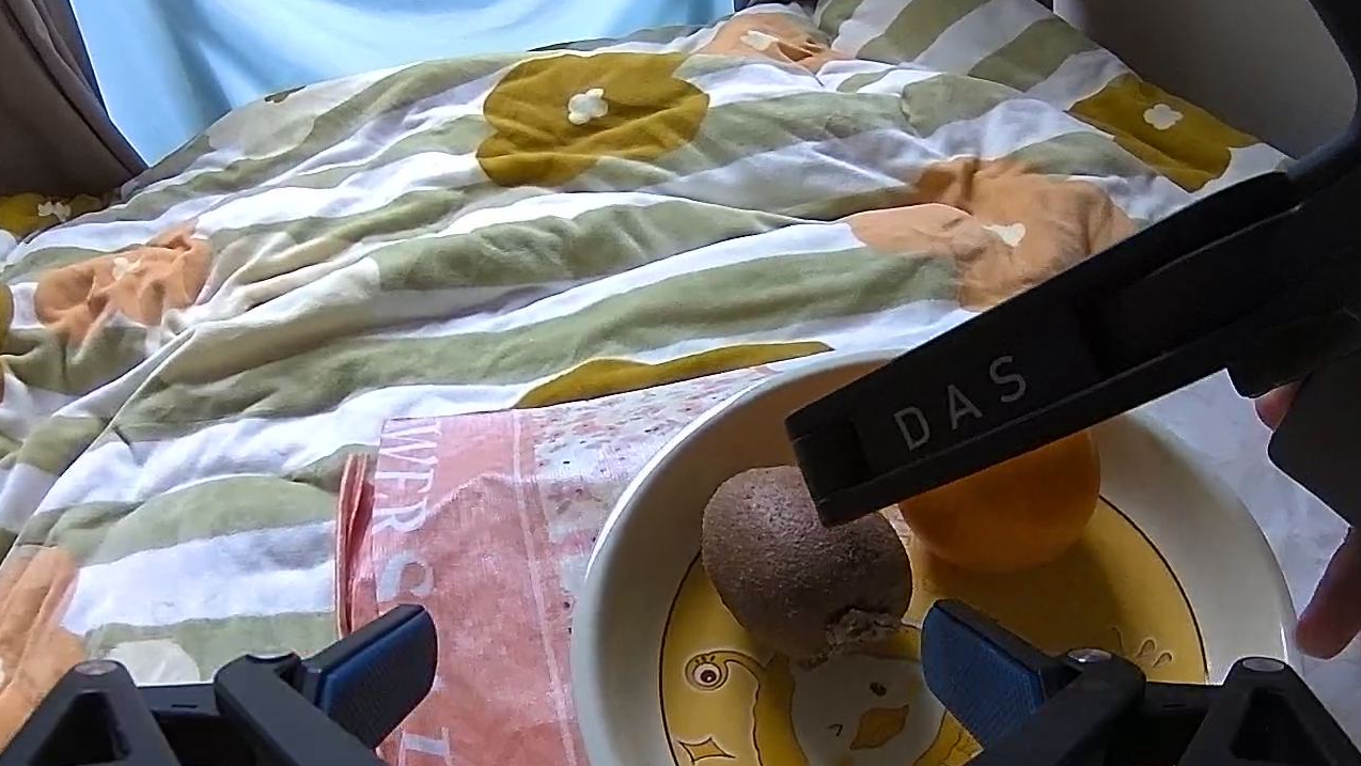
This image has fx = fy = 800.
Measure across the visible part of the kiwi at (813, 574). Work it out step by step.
Real size ~ 5.9 cm
Edge pixels: (704, 513), (900, 623)
Size in the image = sqrt((900 - 704)**2 + (623 - 513)**2) = 225 px
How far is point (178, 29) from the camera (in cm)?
108.3
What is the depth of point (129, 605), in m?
0.497
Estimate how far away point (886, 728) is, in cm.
19.9
